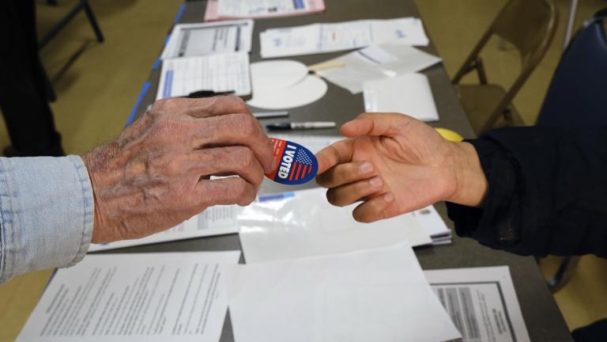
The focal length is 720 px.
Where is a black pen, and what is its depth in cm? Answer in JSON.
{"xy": [300, 125], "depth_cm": 123.1}
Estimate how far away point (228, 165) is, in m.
0.841
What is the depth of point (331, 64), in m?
1.395
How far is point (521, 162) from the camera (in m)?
0.937
